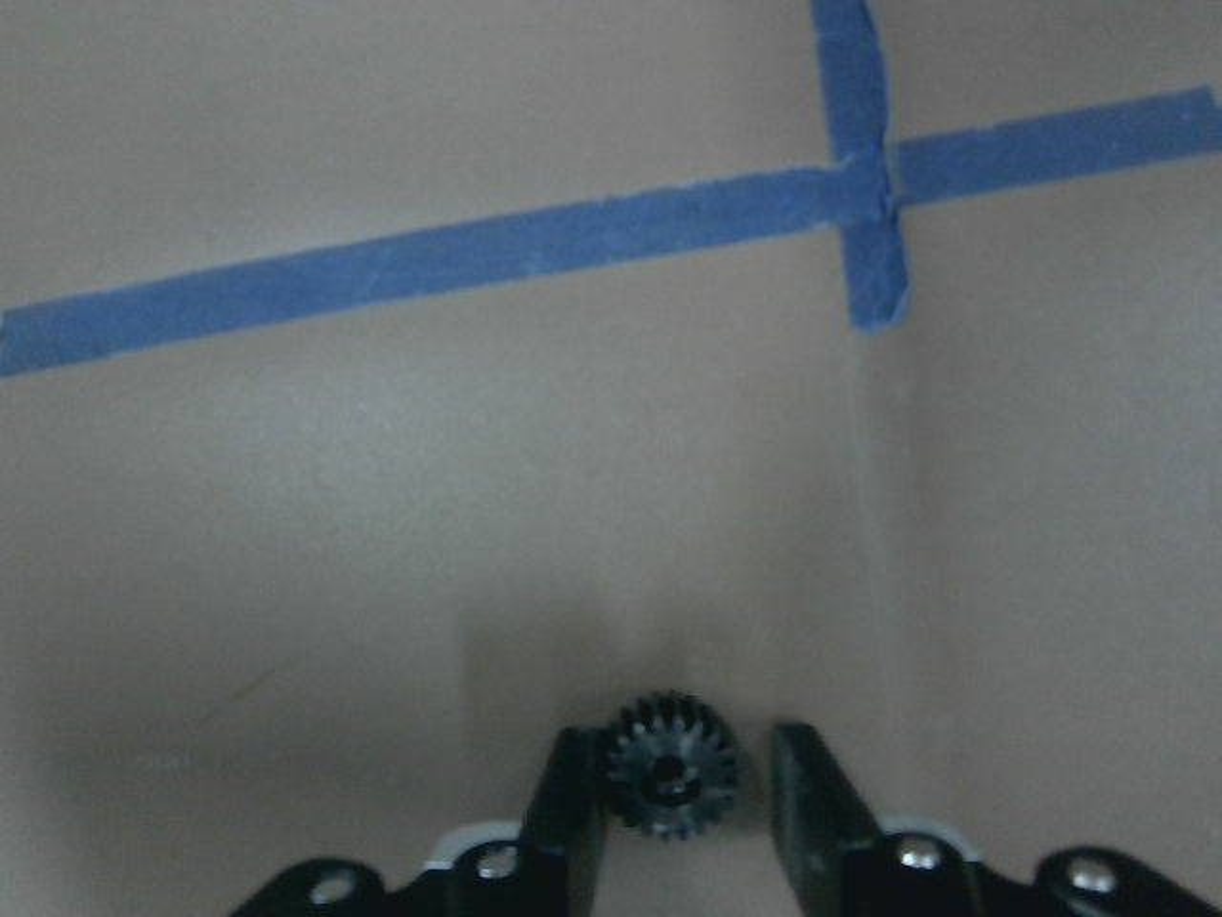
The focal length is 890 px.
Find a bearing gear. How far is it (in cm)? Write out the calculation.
Pixel: (673, 759)
Endpoints: (603, 769), (735, 761)
Size in pixels = sqrt((735 - 603)^2 + (769 - 761)^2) = 132 px
True size ≈ 2.1 cm
Distance from the camera = focal length * true size / size in pixels = 890 * 2.1 / 132 = 14.2 cm
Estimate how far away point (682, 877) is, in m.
0.109
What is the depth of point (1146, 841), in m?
0.157
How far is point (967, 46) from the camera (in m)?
0.134
